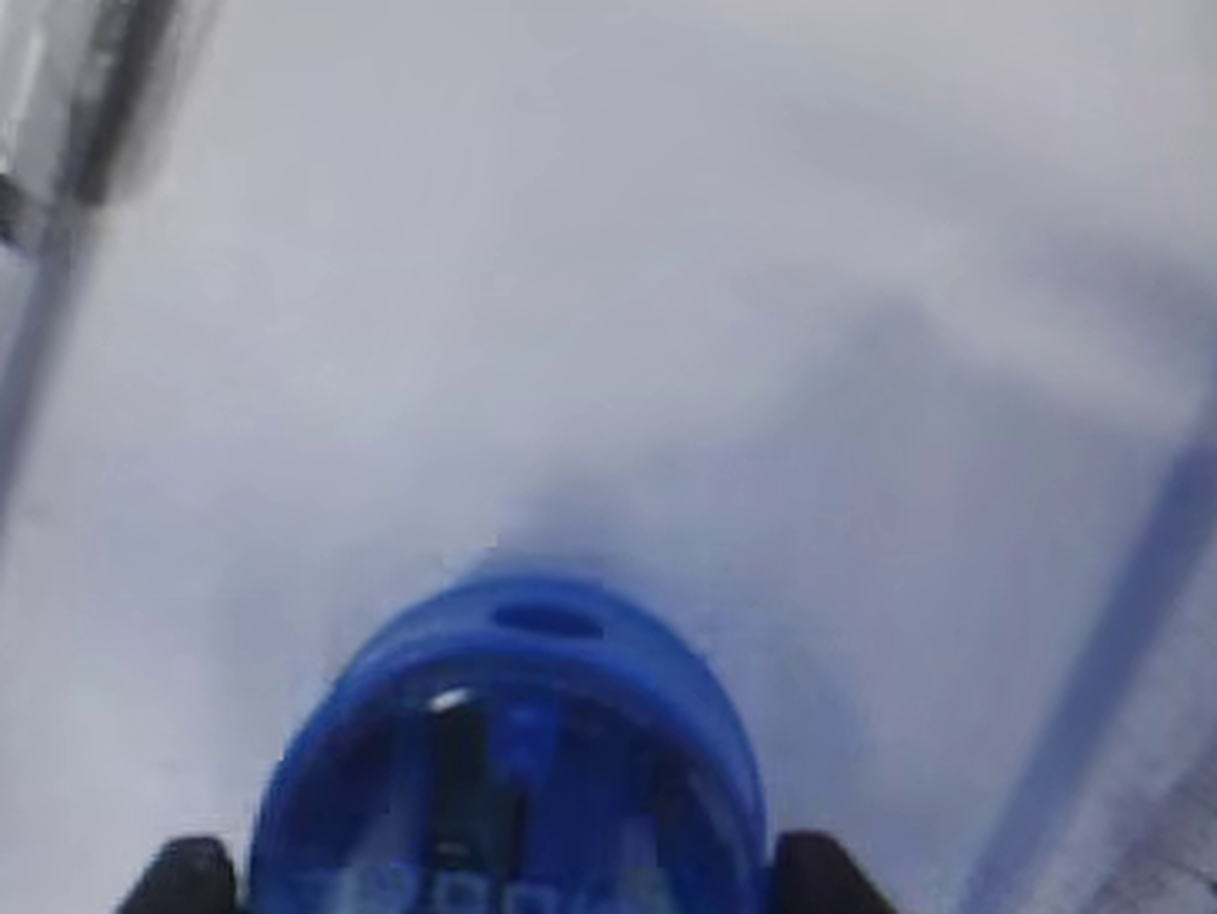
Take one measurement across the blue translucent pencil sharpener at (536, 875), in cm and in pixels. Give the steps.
Actual span ≈ 3.4 cm
Endpoints: (251, 863), (764, 885)
Span in pixels = √((764 - 251)² + (885 - 863)²) = 513 px
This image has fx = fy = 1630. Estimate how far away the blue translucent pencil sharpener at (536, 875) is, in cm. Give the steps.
Distance from the camera = focal length × actual span / span in pixels = 1630 × 3.4 / 513 = 10.8 cm
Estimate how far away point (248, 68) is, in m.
0.12
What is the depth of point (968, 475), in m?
0.12
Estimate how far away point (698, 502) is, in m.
0.13
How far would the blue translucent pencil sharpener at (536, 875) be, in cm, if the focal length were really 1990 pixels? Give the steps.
Distance from the camera = focal length × actual span / span in pixels = 1990 × 3.4 / 513 = 13.2 cm
